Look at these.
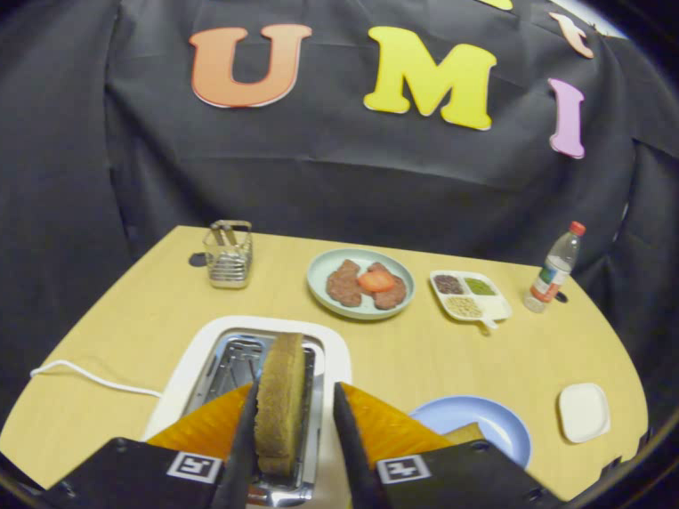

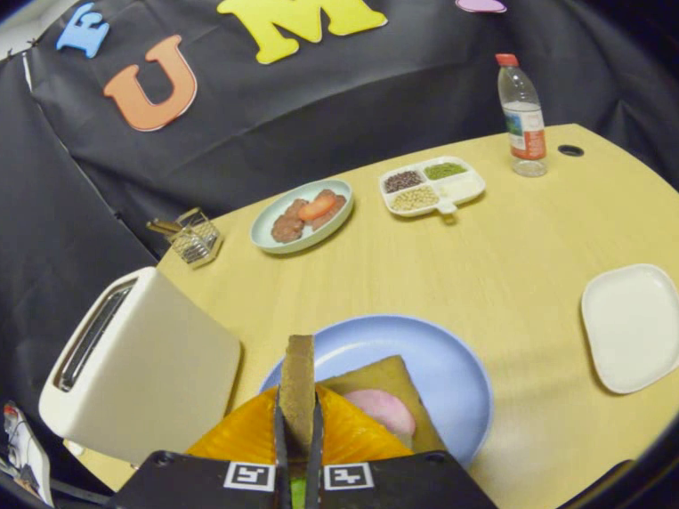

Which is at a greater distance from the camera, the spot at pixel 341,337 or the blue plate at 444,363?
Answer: the spot at pixel 341,337
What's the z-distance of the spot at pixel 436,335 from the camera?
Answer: approx. 229 mm
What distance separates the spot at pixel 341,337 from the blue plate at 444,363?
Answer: approx. 107 mm
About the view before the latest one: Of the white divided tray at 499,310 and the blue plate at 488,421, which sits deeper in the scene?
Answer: the white divided tray
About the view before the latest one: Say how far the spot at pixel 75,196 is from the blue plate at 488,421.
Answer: approx. 1044 mm
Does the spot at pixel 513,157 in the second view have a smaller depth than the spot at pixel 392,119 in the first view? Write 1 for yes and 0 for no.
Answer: 1
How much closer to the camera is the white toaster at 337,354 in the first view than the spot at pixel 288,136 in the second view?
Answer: 494 mm
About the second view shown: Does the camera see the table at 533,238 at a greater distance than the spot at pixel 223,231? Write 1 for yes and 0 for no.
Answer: 0
